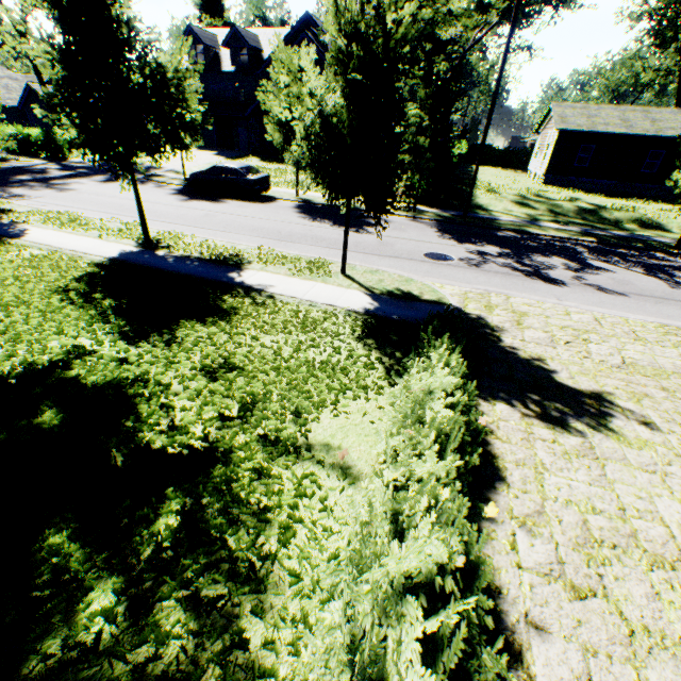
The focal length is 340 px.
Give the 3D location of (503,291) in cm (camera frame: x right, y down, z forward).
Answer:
(469, -142, 977)

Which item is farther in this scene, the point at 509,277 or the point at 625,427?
the point at 509,277

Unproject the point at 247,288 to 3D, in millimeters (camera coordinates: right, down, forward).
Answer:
(-2322, -1287, 8492)

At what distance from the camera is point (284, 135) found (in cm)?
1800

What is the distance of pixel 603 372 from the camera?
255 inches

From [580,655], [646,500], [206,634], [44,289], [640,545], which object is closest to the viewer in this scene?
[206,634]

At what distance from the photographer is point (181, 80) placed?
9.66 meters

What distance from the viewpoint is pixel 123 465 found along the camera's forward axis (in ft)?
10.6

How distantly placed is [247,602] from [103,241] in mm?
12094

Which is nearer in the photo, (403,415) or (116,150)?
(403,415)

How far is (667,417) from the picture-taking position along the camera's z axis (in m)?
5.30

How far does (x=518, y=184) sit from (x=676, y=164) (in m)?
15.6

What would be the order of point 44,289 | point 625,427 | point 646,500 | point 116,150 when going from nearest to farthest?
point 646,500
point 625,427
point 44,289
point 116,150

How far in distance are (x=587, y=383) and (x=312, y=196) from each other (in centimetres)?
1879

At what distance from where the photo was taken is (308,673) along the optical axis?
2.07 metres

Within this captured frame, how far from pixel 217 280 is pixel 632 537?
889cm

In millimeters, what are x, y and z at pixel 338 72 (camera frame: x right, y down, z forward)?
(-32, -5400, 6871)

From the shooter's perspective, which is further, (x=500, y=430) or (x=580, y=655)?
(x=500, y=430)

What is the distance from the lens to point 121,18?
30.1ft

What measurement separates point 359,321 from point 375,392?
2.62m

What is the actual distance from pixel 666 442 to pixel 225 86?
4422 cm

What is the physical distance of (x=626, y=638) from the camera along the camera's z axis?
8.31ft

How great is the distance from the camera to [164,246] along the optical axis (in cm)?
1075
